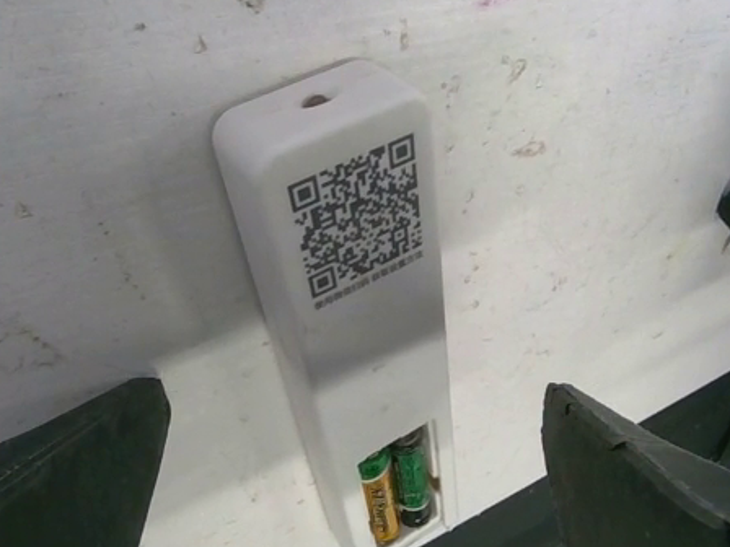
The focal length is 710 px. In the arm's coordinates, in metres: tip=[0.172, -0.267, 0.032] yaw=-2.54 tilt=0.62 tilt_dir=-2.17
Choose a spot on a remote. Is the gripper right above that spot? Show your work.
Remote: at (341, 240)
Going straight down, the gripper lands at: (343, 384)
Offset right in the image ≈ 0.000 m
Offset up in the image ≈ 0.036 m
Image right, in the arm's axes = (cos(yaw), sin(yaw)) = (cos(-2.54), sin(-2.54)) = (-0.824, -0.566)
Image up, in the arm's axes = (-sin(yaw), cos(yaw)) = (0.566, -0.824)
Move = offset right × image right + offset up × image up = 0.000 × (-0.824, -0.566) + 0.036 × (0.566, -0.824) = (0.020, -0.030) m
Goal = tip + move = (0.172, -0.267) + (0.020, -0.030) = (0.192, -0.297) m
Distance to move = √(0.020² + (-0.030)²) = 0.036 m
Lined up (within 0.02 m)? 0.036 ≥ 0.02, so no
